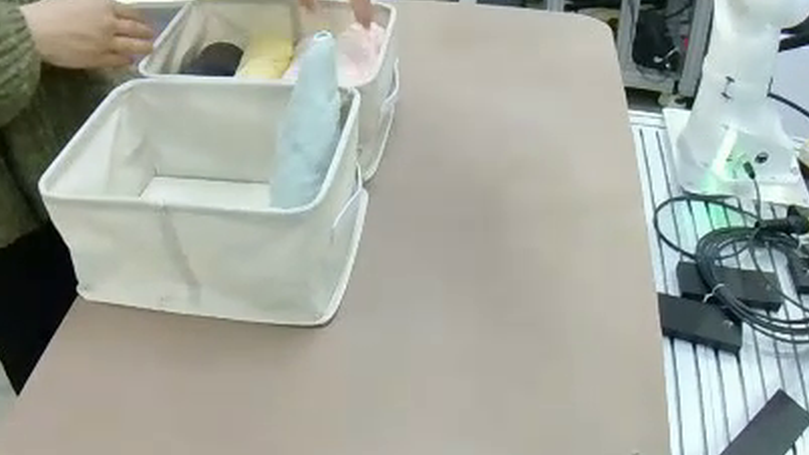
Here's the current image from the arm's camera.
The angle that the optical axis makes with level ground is 41 degrees.
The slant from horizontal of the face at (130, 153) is 86 degrees.
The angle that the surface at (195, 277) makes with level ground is 89 degrees.
